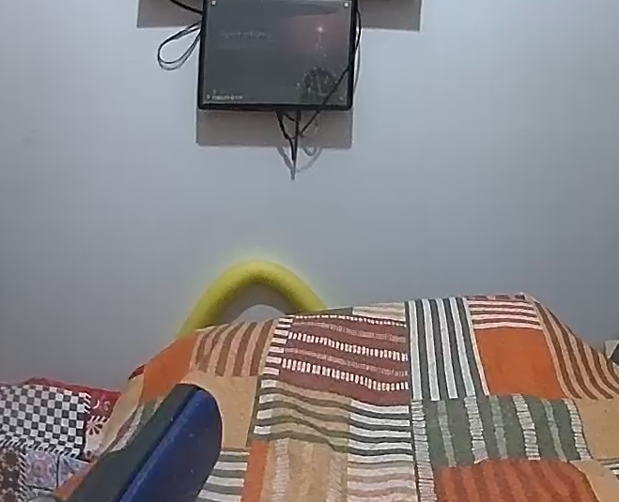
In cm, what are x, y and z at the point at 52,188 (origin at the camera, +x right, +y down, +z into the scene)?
(-73.7, -16.2, 151.1)

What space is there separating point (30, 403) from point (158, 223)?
69.9 centimetres

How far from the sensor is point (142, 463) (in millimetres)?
97

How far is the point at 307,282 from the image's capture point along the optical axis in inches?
63.22

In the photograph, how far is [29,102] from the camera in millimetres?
1449

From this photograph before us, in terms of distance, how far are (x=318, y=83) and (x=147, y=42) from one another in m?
0.482

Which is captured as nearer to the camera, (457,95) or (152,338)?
(457,95)

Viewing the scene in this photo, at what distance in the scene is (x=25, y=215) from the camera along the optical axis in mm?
1524

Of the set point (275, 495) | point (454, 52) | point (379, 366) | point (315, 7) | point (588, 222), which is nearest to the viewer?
point (275, 495)

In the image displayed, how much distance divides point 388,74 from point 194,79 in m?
0.515

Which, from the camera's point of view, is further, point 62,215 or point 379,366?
point 62,215

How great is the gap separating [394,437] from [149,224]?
1067mm

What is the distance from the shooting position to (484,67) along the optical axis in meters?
1.471

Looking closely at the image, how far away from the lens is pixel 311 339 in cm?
83.0

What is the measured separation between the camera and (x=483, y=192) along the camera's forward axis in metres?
1.559

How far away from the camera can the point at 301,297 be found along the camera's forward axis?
62.18 inches

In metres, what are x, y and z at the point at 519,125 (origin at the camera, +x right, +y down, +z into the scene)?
(0.581, -0.356, 1.515)
